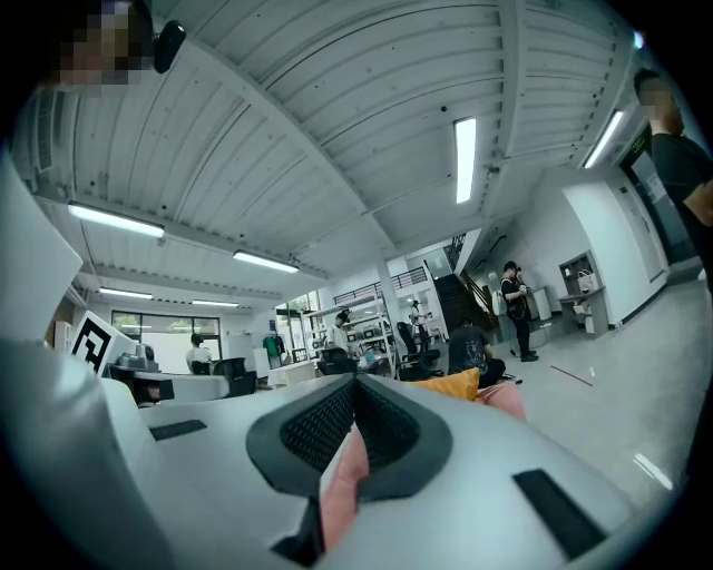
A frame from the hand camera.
Q1. Looking at this photo, what's the depth of the pillow at [452, 386]?
A1. 0.44 meters.

Q2. Looking at this photo, what's the depth of the surface at [362, 359]?
A2. 2.57 meters.

Q3. Looking at this photo, what's the depth of the surface at [389, 200]?
A3. 2.22 meters.

